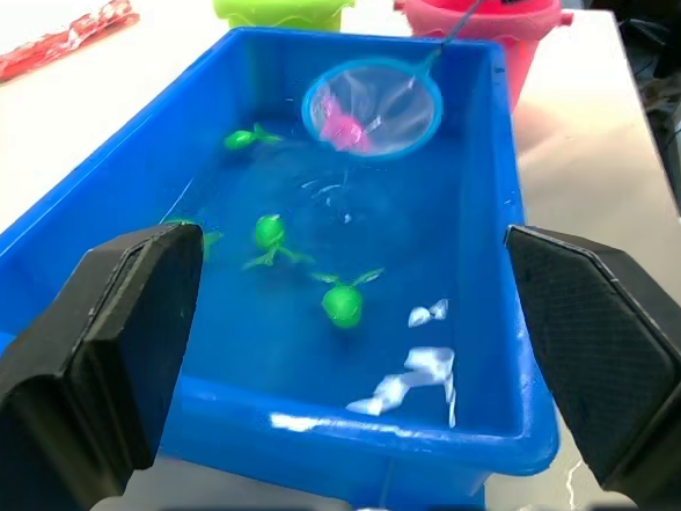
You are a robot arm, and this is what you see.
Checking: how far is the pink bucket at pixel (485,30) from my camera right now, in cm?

31.8

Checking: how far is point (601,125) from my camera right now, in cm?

40.4

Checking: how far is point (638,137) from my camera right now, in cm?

39.0

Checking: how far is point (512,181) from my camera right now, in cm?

19.6

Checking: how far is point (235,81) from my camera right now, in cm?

32.7

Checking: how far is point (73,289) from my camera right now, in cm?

6.3

